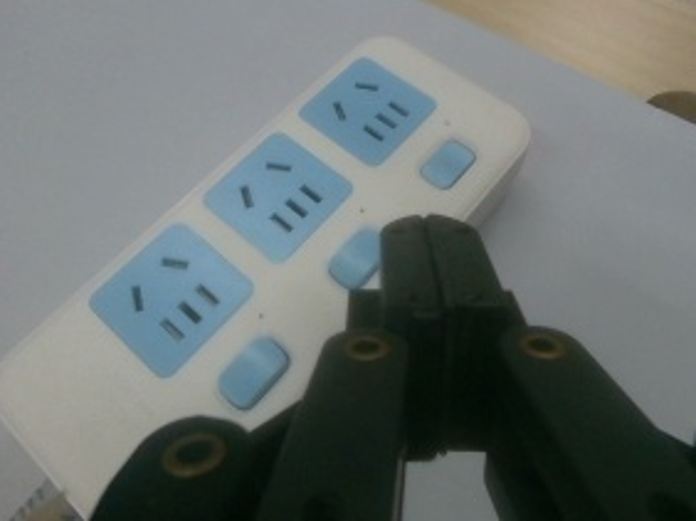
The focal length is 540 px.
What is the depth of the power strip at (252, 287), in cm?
15.5
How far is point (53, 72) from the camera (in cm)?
22.4
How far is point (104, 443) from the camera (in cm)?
13.3
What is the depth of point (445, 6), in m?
0.28
